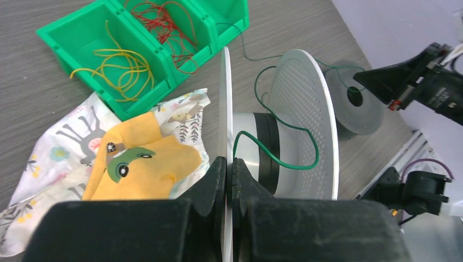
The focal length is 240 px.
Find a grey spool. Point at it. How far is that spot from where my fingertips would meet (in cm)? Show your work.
Where the fingertips would meet: pixel (227, 160), depth ≈ 14.9 cm
Grey spool: pixel (359, 108), depth ≈ 57.9 cm
Ahead = object depth − fingertip depth = 57.9 − 14.9 = 43.0 cm
Right of the fingertips ≈ 31.9 cm
Down from the fingertips ≈ -7.6 cm
Straight-line distance = √(ahead² + right² + down²) = √(43.0² + 31.9² + (-7.6)²) = 54.1 cm
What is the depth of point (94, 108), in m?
0.366
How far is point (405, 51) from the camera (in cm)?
67.5
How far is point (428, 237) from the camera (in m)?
0.654
